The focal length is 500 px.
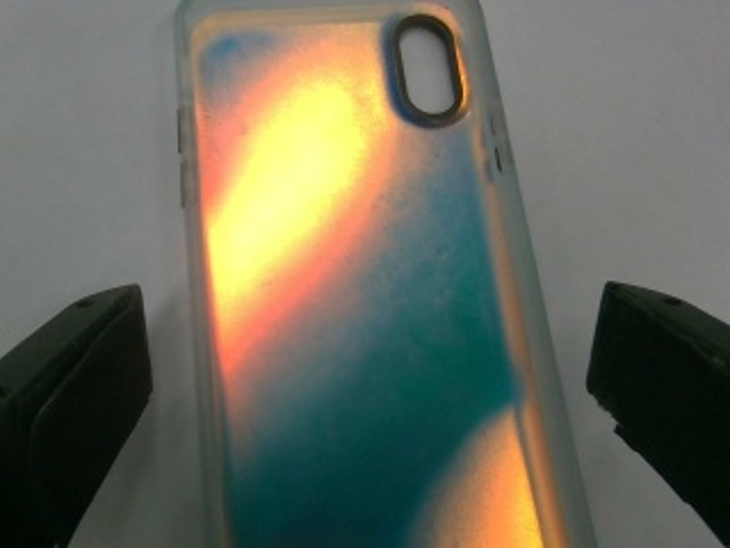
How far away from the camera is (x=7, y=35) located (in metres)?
0.11

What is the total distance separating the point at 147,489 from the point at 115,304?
0.04 m

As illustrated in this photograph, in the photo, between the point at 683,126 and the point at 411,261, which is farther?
the point at 683,126

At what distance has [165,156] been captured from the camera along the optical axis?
4.41 inches

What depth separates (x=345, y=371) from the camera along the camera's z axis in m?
0.11

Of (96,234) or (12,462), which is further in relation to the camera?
(96,234)

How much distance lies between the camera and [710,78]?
14.8 centimetres

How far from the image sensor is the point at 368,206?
0.12 metres

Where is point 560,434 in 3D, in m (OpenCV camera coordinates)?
(0.044, 0.036, 0.116)

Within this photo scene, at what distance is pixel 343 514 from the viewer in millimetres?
102

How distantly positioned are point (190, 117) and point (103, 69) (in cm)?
2.4

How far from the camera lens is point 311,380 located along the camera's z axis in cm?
10.6

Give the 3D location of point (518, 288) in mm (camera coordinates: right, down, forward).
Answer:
(36, 4, 121)

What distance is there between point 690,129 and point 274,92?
11.3cm

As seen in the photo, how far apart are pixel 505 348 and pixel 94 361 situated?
86mm

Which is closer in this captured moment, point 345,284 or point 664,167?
point 345,284

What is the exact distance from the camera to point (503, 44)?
0.14 metres

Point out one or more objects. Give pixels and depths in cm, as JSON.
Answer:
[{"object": "case", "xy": [361, 320], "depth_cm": 11.1}]
